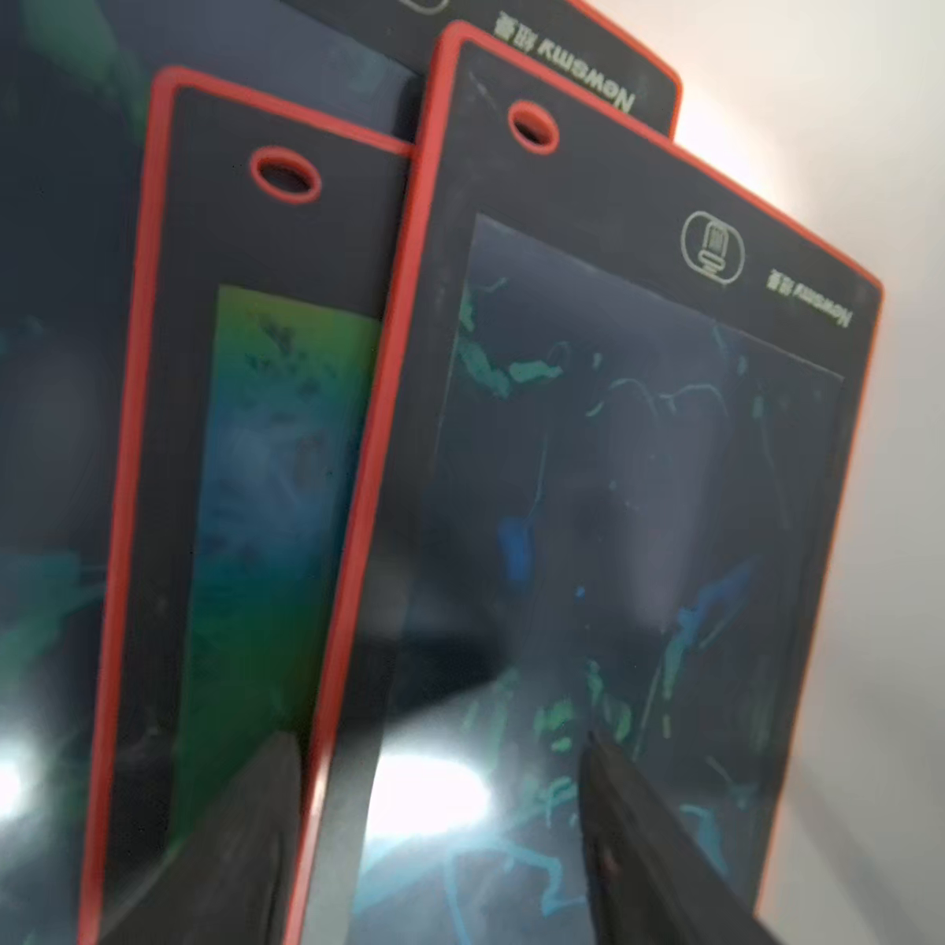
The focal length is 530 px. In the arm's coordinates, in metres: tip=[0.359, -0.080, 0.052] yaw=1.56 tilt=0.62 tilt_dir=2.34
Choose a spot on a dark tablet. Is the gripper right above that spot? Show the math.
Dark tablet: pixel (628, 336)
Where the gripper would land: (392, 722)
Gap right in the image ≈ 0.051 m
Gap up in the image ≈ 0.076 m
Image right, in the arm's axes = (cos(yaw), sin(yaw)) = (cos(1.56), sin(1.56)) = (0.011, 1.000)
Image up, in the arm's axes = (-sin(yaw), cos(yaw)) = (-1.000, 0.011)
Move = gap right × image right + gap up × image up = 0.051 × (0.011, 1.000) + 0.076 × (-1.000, 0.011) = (-0.075, 0.052) m
Goal = tip + move = (0.359, -0.080) + (-0.075, 0.052) = (0.284, -0.028) m
Distance to move = √((-0.075)² + 0.052²) = 0.091 m
Lined up (within 0.02 m)? 0.091 ≥ 0.02, so no
